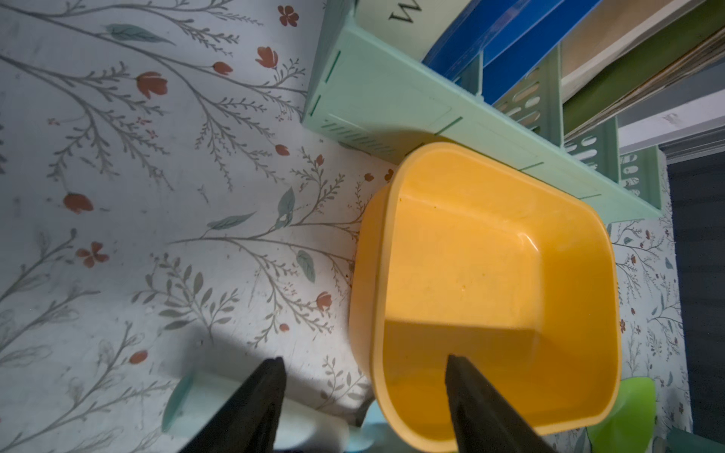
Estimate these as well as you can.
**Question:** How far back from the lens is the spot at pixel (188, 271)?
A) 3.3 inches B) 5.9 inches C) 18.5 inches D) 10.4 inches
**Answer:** B) 5.9 inches

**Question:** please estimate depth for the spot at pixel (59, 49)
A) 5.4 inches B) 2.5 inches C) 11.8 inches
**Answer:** A) 5.4 inches

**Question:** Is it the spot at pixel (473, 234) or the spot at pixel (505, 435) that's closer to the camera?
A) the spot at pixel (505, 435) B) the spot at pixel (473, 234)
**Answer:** A) the spot at pixel (505, 435)

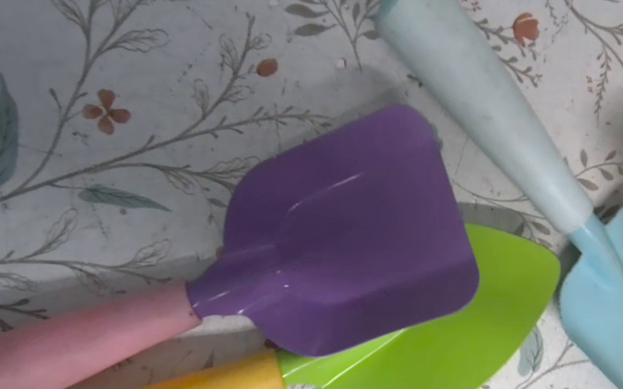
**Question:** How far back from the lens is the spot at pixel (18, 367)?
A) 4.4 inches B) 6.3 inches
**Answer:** B) 6.3 inches

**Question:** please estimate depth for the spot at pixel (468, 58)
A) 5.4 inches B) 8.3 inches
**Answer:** A) 5.4 inches

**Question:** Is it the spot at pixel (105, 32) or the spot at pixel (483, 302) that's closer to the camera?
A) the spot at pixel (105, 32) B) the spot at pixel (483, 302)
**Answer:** B) the spot at pixel (483, 302)

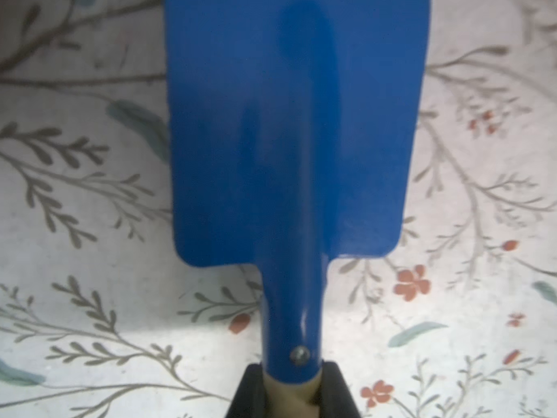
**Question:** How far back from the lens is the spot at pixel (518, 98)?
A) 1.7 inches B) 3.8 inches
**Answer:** B) 3.8 inches

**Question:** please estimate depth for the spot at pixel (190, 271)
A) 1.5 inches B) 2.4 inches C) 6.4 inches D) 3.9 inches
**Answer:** D) 3.9 inches

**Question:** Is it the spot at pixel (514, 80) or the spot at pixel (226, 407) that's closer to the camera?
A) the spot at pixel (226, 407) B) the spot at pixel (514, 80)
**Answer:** B) the spot at pixel (514, 80)

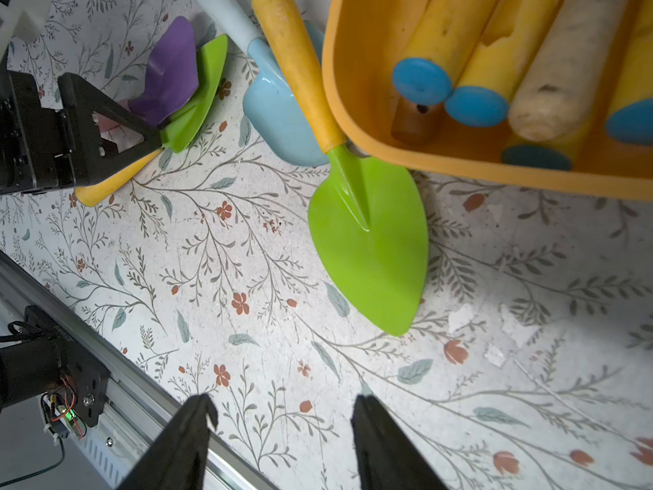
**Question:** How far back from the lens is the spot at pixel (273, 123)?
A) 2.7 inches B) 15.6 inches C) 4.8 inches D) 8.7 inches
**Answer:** D) 8.7 inches

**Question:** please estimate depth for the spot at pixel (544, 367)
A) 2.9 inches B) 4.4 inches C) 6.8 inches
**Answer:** C) 6.8 inches

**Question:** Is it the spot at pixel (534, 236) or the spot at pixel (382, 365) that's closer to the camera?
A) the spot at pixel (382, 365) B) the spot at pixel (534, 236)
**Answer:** B) the spot at pixel (534, 236)

